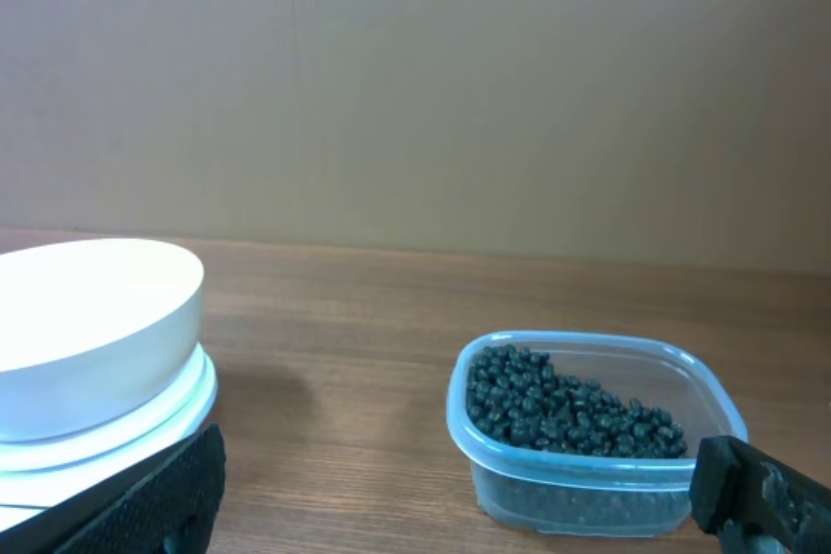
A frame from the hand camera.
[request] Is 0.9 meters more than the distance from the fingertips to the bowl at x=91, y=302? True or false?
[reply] True.
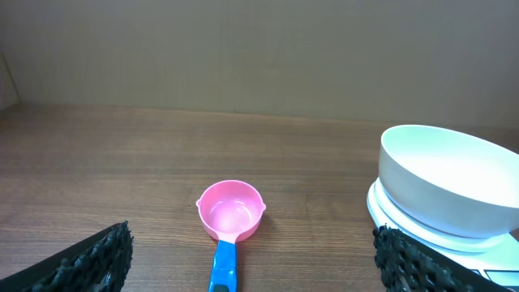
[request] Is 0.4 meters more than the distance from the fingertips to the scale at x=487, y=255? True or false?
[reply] True.
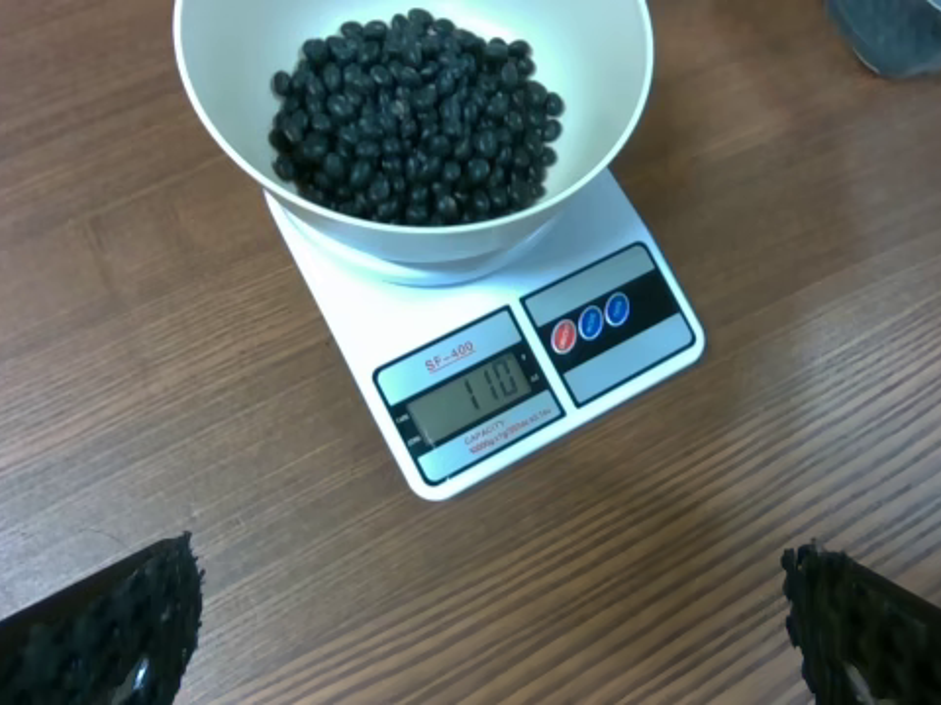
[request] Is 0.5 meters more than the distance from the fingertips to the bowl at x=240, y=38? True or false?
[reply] True.
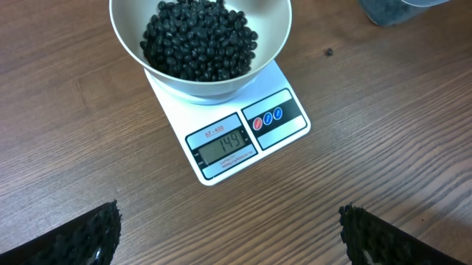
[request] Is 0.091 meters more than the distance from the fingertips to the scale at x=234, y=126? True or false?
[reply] False.
